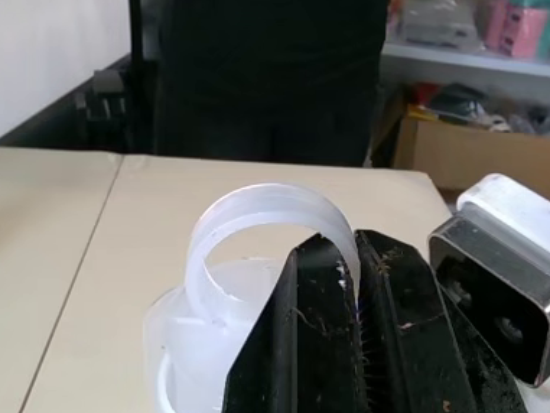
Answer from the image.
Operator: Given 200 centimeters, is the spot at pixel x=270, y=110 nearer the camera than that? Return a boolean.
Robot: True
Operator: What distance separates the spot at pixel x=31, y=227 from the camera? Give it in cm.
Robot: About 55.1 centimeters.
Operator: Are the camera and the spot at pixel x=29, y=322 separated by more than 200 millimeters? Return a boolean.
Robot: True
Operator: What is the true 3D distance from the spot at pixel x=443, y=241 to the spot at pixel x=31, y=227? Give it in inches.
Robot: 19.2 inches or so.
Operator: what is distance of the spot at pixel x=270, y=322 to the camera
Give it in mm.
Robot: Around 73 millimeters.
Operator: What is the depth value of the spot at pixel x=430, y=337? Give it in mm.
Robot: Close to 67 millimeters.
